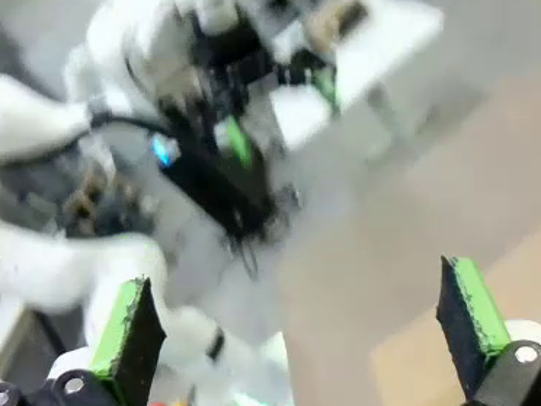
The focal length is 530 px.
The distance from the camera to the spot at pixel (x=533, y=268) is 18.4in.
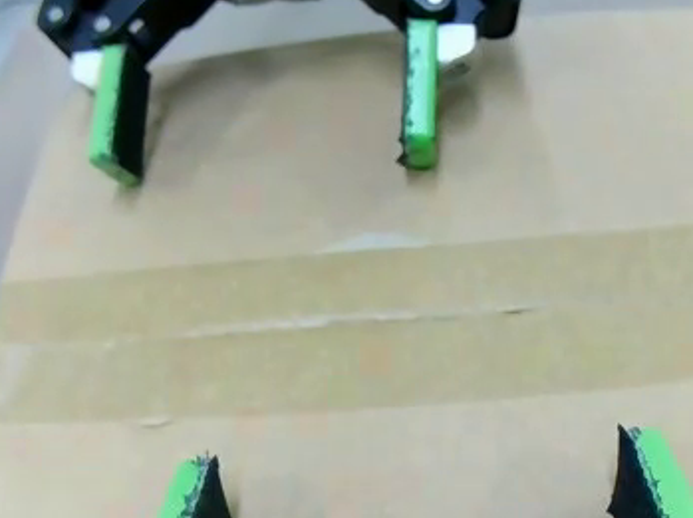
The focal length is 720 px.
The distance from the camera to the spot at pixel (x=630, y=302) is 7.0in.
